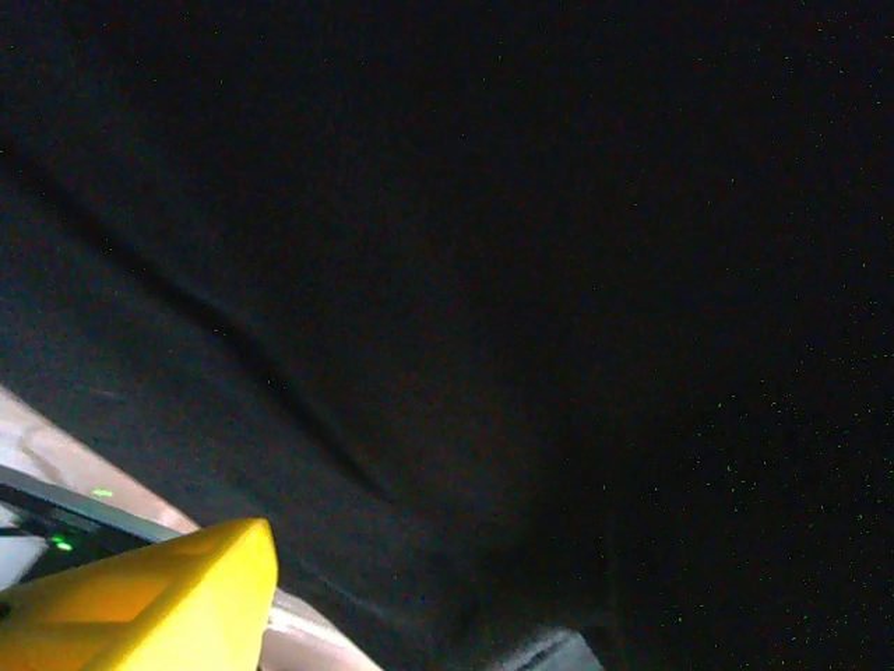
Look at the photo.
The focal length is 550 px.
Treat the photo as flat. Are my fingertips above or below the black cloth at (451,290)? below
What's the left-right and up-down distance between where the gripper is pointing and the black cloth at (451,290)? left 0.0 inches, then up 1.9 inches
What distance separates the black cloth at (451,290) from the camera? 2.7 inches
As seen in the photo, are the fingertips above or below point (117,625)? above
